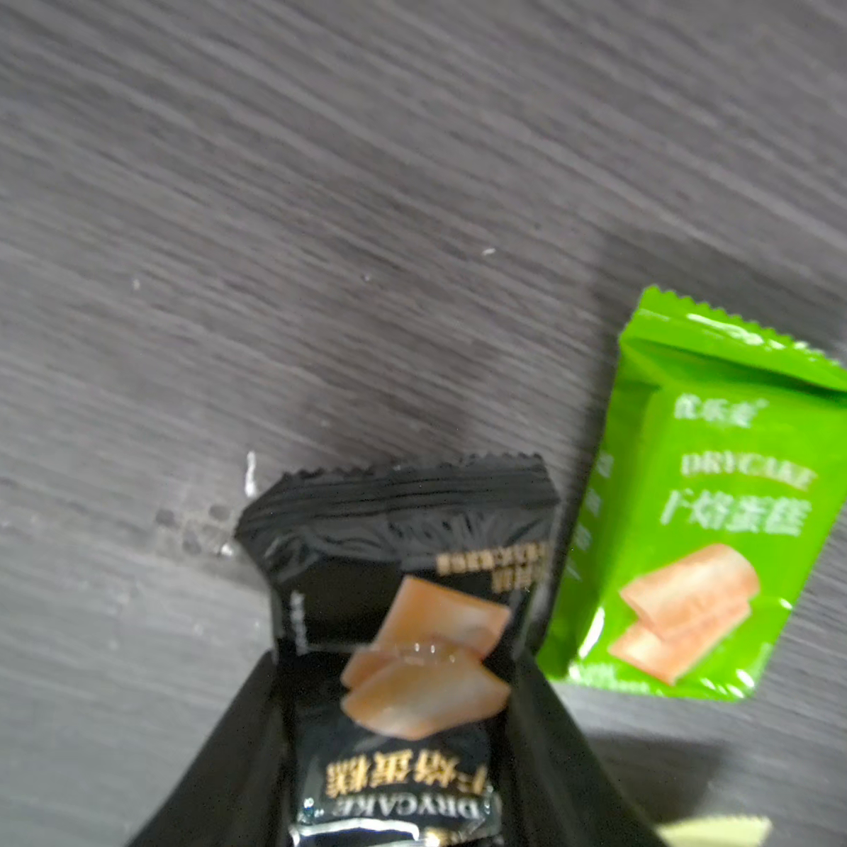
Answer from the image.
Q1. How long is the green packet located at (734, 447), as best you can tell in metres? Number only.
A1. 0.073

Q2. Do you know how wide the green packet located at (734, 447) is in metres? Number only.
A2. 0.045

